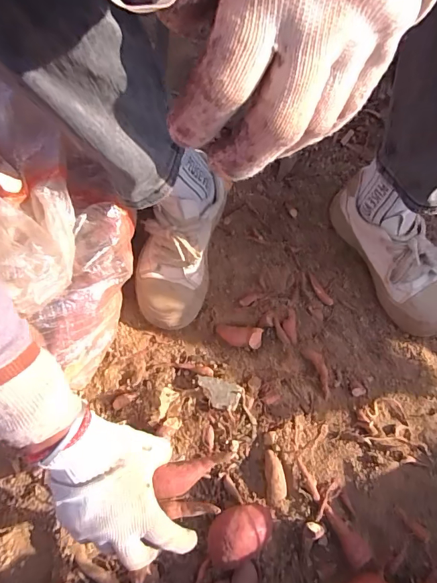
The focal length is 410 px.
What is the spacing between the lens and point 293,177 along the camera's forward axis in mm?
609

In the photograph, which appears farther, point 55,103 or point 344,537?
point 344,537

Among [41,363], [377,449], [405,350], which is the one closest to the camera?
[41,363]

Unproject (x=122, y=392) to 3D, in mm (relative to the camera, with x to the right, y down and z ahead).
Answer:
(-123, 131, 528)

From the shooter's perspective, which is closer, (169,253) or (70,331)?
(70,331)

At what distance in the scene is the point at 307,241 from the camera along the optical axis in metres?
0.586

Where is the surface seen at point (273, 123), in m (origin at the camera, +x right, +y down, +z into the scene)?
(0.022, -0.067, 0.175)

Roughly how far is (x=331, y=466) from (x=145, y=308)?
310 millimetres

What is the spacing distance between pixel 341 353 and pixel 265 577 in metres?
0.281

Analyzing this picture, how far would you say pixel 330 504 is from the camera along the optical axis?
0.455 meters

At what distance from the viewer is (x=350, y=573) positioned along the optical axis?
1.358 ft

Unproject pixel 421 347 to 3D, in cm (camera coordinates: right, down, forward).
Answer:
(27.1, 7.6, 53.7)

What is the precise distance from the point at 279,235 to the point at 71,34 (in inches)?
14.69

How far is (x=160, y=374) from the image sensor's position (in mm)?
532

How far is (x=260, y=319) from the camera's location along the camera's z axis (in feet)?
1.816

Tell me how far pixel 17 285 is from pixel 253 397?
0.978 feet

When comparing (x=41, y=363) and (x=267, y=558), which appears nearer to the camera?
(x=41, y=363)

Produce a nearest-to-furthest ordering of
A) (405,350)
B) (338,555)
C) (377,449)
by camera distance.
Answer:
(338,555) → (377,449) → (405,350)

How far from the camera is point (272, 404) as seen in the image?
50.4cm

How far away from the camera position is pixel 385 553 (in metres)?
0.429

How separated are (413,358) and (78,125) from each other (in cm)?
46.7

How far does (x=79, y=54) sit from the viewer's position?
0.288 meters

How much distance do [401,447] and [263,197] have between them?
0.385m
